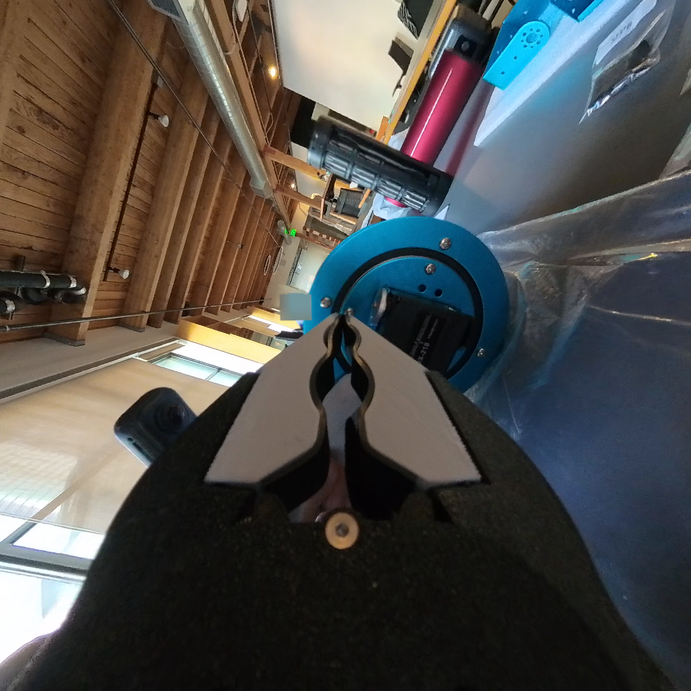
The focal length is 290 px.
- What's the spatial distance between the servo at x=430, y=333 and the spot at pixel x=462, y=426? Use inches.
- 3.2 inches
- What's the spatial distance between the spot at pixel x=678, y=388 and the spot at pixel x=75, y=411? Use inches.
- 126.7 inches
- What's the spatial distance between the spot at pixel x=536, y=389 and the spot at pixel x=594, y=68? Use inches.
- 7.9 inches
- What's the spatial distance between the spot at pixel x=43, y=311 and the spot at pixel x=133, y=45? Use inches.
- 109.4 inches
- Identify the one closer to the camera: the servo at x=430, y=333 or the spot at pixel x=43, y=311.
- The servo at x=430, y=333
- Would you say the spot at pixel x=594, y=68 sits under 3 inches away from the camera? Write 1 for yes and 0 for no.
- 0
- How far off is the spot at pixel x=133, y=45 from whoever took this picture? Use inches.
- 110.7 inches
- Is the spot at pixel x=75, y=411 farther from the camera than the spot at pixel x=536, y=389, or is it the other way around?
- The spot at pixel x=75, y=411
